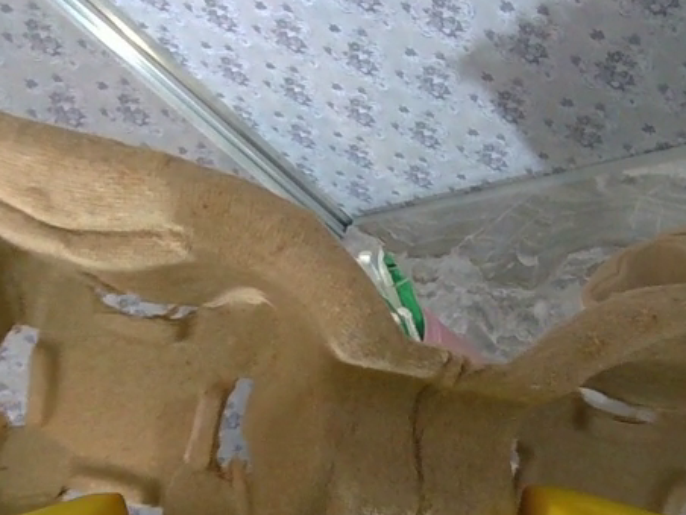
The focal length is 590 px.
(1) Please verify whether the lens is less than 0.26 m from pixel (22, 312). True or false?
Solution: true
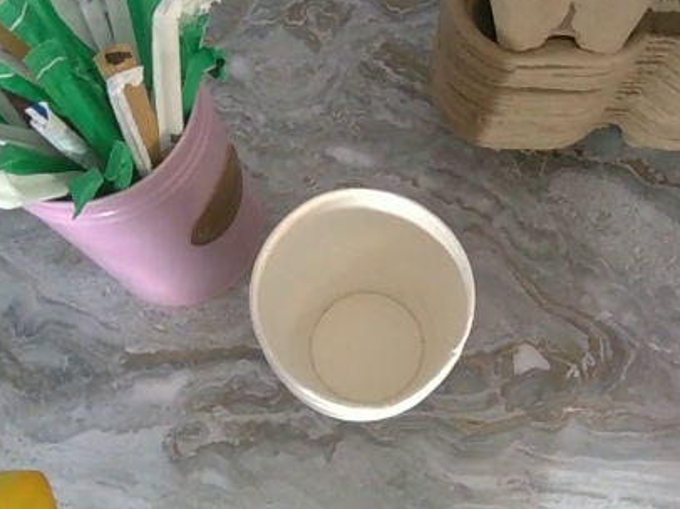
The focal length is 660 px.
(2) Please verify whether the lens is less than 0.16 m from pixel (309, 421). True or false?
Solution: false
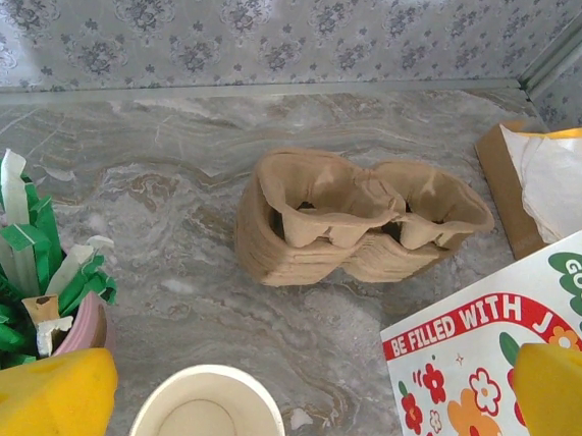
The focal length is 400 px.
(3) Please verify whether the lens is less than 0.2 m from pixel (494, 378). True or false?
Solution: false
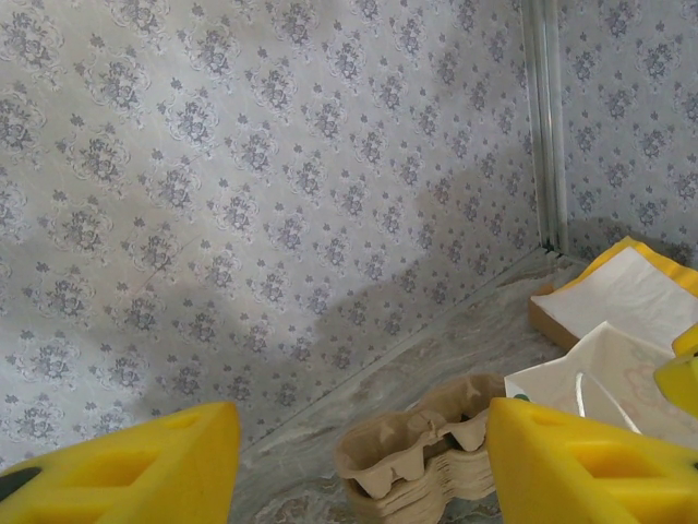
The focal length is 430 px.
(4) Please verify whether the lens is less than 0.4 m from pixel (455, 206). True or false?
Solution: false
